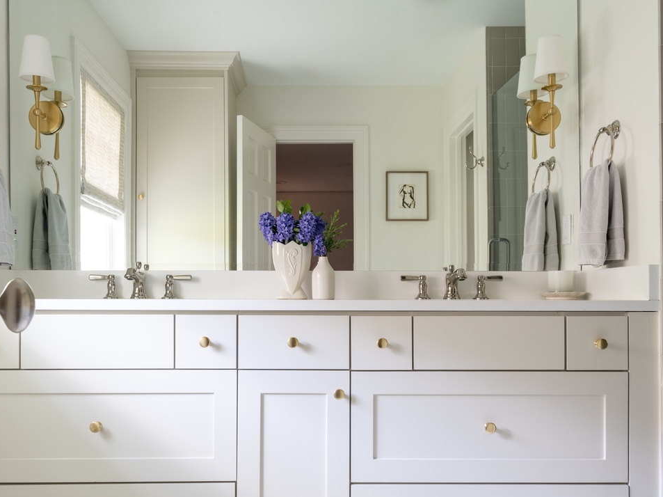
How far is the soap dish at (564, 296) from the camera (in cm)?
185.1
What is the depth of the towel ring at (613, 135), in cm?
177.0
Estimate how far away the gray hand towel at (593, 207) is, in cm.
174.5
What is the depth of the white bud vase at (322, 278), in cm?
184.4
